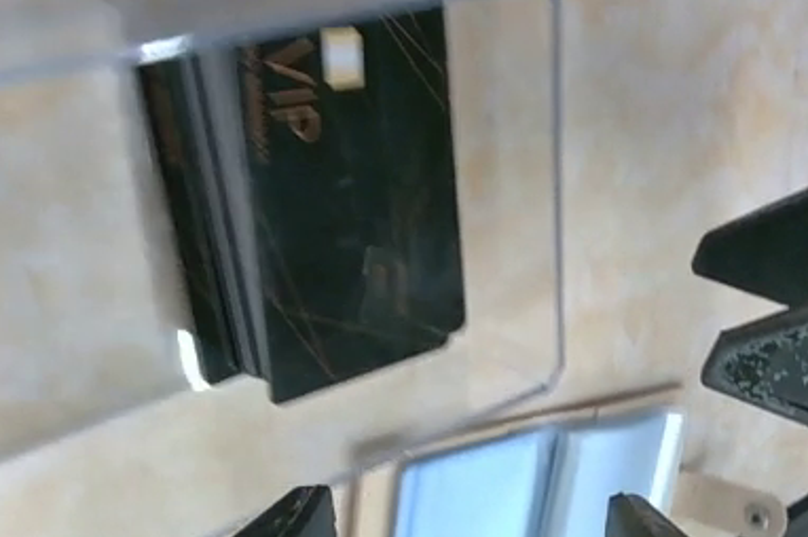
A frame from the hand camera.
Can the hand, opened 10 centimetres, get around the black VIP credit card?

Yes

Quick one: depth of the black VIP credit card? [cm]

19.3

